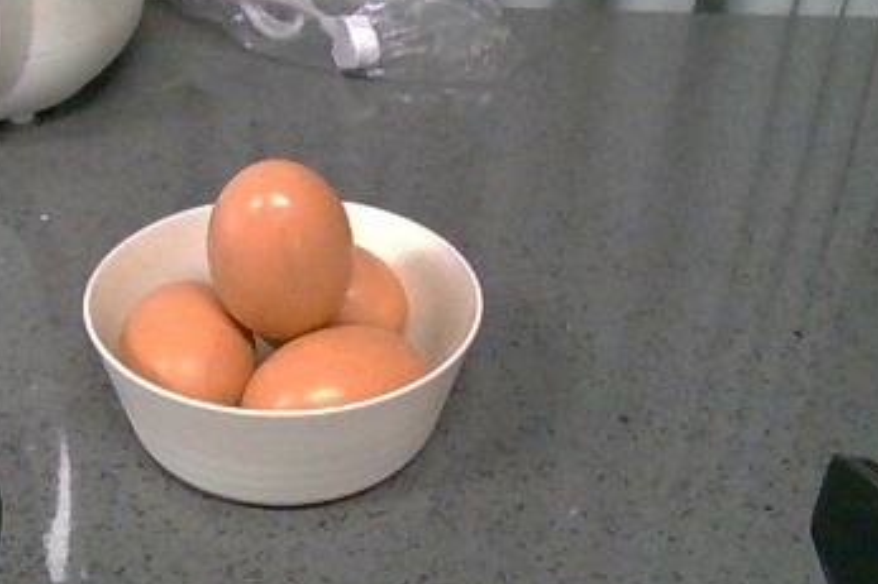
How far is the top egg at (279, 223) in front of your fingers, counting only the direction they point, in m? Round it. About 0.18 m along the axis.
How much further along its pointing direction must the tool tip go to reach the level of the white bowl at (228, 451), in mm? About 136 mm, forward only.
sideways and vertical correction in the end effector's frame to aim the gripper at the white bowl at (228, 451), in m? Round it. You'd move 0.03 m to the left and 0.11 m down.
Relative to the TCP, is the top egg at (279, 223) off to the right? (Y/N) N
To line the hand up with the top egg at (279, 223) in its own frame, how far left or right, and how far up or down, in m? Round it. The sideways and vertical offset from the gripper's axis to the top egg at (279, 223) is 0.02 m to the left and 0.07 m down.
